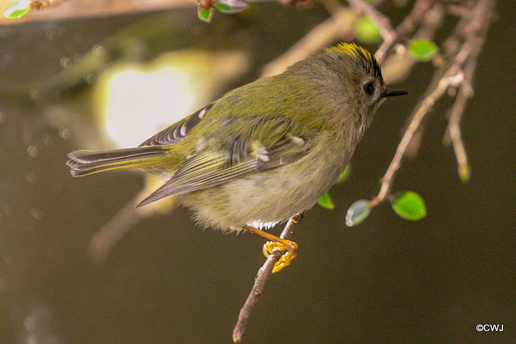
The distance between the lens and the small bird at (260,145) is 0.188 m.
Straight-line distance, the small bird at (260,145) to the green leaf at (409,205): 0.041 m.
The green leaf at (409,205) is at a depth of 0.189 m.
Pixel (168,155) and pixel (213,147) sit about 0.013 m from each other.
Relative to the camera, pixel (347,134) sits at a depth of 0.194 m.
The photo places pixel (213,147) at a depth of 0.190 m.
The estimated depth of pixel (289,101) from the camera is 0.195 m.
